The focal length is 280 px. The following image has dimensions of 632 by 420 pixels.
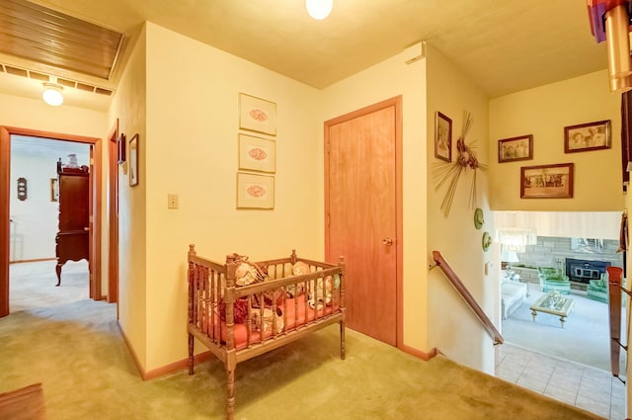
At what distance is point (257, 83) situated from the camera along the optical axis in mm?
2551

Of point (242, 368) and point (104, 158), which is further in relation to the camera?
point (104, 158)

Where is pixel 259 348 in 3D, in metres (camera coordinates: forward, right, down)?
(1.71, -0.34, 0.83)

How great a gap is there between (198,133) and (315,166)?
126 cm

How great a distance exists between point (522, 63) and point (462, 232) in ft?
5.40

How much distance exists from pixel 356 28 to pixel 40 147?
6.95m

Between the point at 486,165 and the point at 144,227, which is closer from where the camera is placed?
the point at 144,227

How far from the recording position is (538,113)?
3.08 metres

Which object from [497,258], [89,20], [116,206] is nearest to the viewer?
[89,20]

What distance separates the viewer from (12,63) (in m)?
2.48

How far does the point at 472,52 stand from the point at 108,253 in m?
4.59

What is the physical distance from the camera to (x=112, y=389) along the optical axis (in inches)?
71.6

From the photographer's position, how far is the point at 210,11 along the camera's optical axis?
187 centimetres

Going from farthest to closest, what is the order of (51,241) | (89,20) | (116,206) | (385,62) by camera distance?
(51,241), (116,206), (385,62), (89,20)

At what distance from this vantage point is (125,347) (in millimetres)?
2383

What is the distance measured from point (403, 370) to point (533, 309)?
4.65m

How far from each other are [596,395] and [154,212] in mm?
4924

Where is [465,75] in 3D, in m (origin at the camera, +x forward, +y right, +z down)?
(2.83, 1.49, -1.34)

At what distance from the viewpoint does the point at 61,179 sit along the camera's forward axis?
4102mm

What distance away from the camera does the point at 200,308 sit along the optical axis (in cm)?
190

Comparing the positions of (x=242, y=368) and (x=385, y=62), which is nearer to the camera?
(x=242, y=368)

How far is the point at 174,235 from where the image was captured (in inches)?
81.0

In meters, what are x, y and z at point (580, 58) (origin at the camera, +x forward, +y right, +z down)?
(2.51, 2.33, -1.33)
